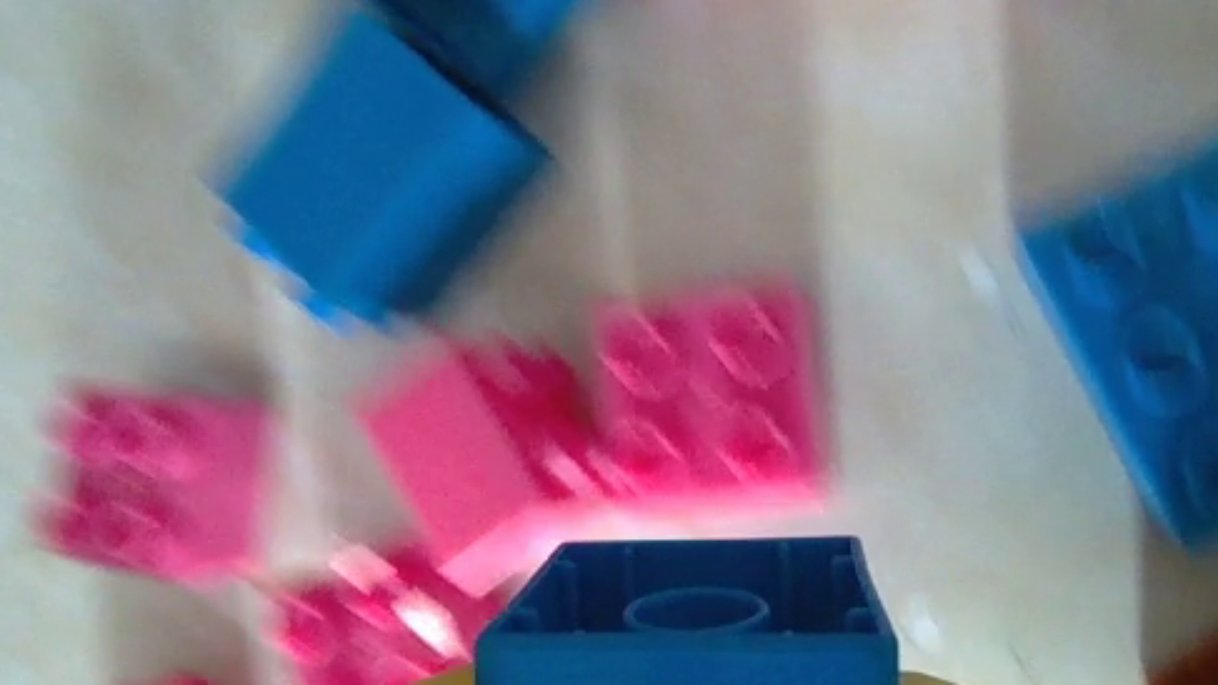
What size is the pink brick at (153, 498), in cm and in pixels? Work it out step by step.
Real span ≈ 3.1 cm
Opposite edges: (144, 573), (166, 397)
Span in the image = √((166 - 144)² + (573 - 397)²) = 177 px
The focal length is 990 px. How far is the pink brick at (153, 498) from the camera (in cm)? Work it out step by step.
Depth = focal length × real span / span in the image = 990 × 3.1 / 177 = 17.3 cm
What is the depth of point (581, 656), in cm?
6.5
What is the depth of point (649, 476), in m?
0.144
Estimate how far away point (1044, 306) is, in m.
0.144
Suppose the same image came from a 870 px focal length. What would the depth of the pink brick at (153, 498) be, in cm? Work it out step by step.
Depth = focal length × real span / span in the image = 870 × 3.1 / 177 = 15.2 cm
